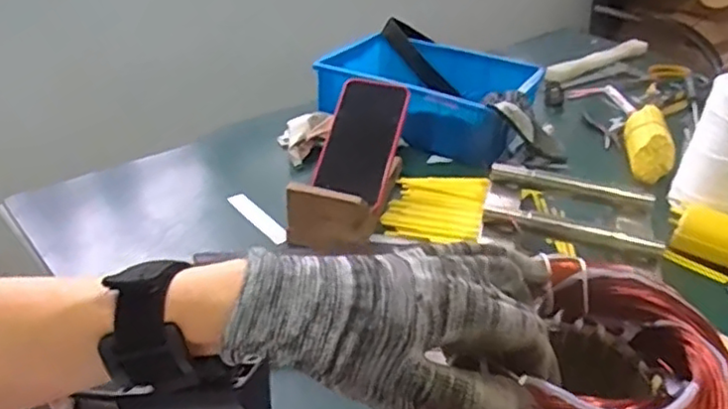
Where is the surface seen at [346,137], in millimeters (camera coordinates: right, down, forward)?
(-20, -76, 742)

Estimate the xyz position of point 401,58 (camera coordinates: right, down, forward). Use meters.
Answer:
(0.060, -0.235, 1.056)

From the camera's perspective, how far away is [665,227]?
28.02 inches

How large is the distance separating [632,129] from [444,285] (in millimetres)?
704

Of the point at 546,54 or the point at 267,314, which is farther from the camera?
the point at 546,54

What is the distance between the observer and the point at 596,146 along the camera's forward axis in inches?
36.48

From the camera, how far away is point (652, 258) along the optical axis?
647 mm

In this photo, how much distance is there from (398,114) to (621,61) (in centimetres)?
65.9

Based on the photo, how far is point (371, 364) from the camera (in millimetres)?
264

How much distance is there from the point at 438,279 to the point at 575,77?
3.060 feet

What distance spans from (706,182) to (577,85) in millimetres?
409

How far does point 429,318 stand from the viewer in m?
0.268

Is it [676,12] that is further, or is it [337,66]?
[676,12]

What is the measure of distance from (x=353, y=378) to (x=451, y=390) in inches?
1.57

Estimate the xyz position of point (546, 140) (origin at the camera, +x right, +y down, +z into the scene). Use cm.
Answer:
(23.6, -8.3, 85.2)

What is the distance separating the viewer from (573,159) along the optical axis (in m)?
0.893

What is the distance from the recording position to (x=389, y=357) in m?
0.264

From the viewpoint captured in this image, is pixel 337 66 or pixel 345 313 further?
pixel 337 66

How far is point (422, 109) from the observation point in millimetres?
843

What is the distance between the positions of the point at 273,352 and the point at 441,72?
81.7 cm

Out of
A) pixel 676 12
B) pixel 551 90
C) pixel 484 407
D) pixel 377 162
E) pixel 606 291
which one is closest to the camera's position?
pixel 484 407

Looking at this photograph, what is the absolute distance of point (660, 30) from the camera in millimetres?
1838

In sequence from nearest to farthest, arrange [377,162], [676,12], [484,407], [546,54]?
[484,407] < [377,162] < [546,54] < [676,12]
